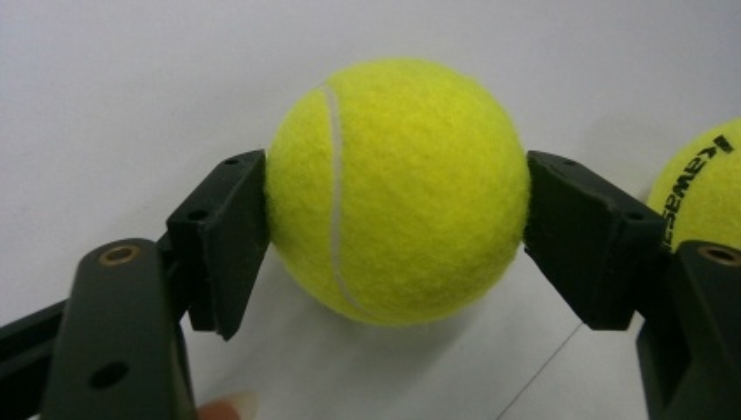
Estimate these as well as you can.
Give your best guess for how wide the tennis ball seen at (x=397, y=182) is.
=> About 6.5 cm
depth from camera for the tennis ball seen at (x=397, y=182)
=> About 7.8 cm
